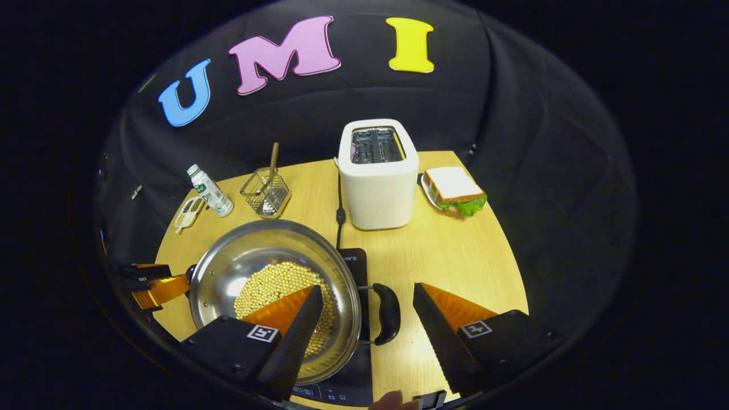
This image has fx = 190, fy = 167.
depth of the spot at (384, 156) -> 27.6 centimeters.
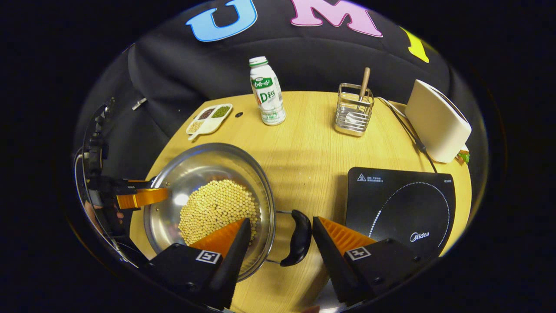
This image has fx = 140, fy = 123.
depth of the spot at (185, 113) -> 60.8 centimeters.
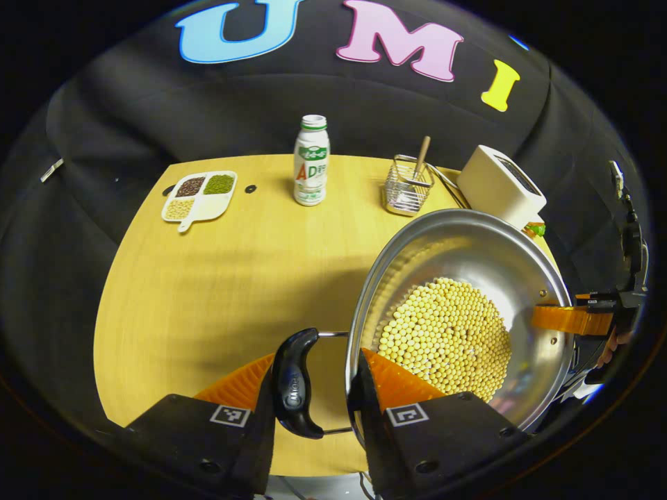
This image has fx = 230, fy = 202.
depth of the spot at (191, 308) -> 28.5 centimeters.
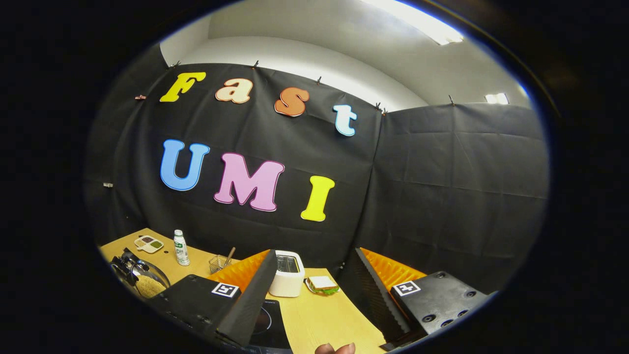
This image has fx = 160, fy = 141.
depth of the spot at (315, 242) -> 97.8 centimeters.
